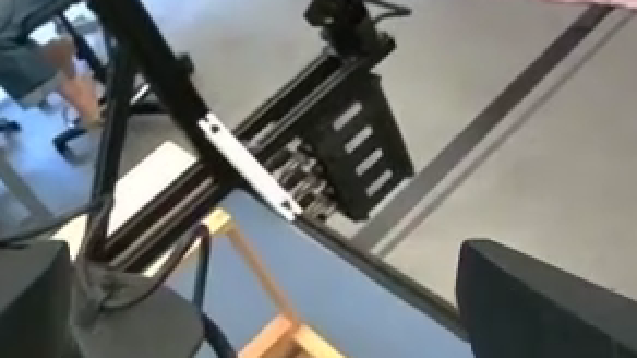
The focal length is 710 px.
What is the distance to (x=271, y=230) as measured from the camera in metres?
0.83

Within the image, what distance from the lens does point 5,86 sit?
2.04 metres

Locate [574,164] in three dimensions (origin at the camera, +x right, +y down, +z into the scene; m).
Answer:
(0.573, -0.035, 1.733)

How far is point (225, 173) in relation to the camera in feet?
2.78

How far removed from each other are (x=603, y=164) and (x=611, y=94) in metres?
0.26

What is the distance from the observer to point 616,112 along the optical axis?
1817 mm

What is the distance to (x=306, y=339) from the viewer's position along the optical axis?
0.66 metres

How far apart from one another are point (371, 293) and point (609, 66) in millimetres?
1474

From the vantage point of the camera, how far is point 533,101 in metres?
1.94

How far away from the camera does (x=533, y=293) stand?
0.298 ft

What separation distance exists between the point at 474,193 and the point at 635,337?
67.80 inches

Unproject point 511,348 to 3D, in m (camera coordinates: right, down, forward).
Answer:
(0.024, 0.022, 0.097)

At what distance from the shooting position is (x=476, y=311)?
0.342 feet

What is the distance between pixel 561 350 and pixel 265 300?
0.67m

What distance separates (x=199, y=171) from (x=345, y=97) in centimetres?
20.5

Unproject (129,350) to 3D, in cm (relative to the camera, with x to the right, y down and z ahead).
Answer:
(-10.8, 9.8, 39.5)

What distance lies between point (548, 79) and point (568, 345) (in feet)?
6.58

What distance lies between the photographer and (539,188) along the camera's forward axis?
170.9cm
